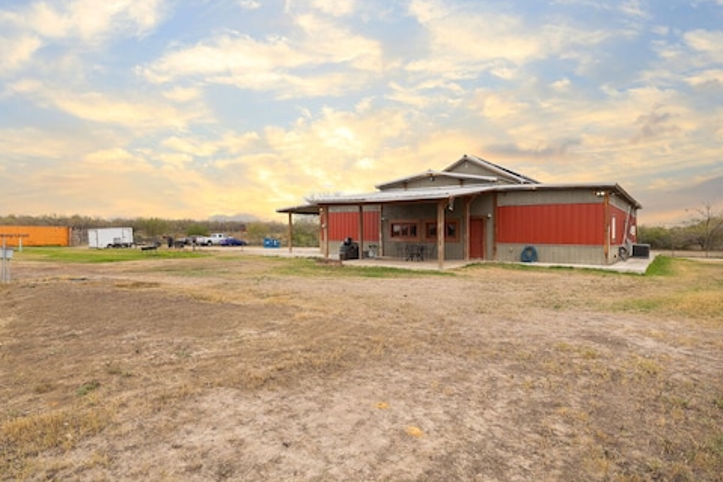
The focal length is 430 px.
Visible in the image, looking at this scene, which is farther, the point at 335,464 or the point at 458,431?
the point at 458,431

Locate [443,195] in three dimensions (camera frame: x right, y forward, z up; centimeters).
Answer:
(368, 1979, 208)

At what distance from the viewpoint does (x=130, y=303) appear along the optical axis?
10.1 m

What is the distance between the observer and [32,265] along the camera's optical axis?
2114cm

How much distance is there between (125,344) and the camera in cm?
674

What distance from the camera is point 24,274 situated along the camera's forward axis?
16570 mm

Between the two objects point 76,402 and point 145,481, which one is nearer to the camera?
point 145,481

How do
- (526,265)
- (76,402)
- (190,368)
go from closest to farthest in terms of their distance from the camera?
(76,402), (190,368), (526,265)

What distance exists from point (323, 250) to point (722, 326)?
22705 mm

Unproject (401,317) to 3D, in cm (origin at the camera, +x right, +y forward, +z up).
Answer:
(81, 903, -160)

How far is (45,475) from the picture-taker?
304cm

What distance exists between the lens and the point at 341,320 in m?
8.60

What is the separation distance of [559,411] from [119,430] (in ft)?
13.9

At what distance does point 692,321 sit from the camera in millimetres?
8861

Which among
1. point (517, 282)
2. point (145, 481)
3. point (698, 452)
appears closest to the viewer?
point (145, 481)

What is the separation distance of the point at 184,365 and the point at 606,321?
7.99m

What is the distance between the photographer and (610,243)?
22.1 meters

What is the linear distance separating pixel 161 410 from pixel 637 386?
534cm

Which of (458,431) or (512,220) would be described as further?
(512,220)

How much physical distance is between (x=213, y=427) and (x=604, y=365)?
510 cm

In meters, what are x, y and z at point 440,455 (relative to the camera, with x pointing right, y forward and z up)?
(0.63, 3.51, -1.74)

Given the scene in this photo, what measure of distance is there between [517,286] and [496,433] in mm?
10814

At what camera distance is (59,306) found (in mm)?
9622
